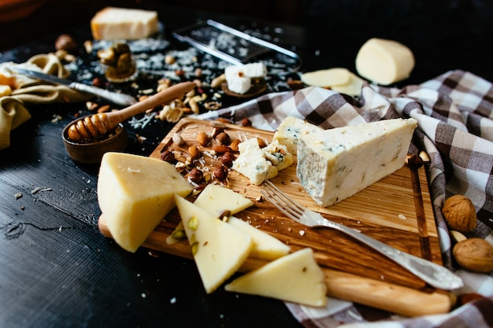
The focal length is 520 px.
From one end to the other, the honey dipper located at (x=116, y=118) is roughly 14.1 centimetres.
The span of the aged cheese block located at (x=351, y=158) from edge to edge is 5.7 centimetres.
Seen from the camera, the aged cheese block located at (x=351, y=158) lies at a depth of 43.8 centimetres.
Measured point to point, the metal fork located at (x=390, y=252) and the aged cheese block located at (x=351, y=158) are 8.4 centimetres apart.
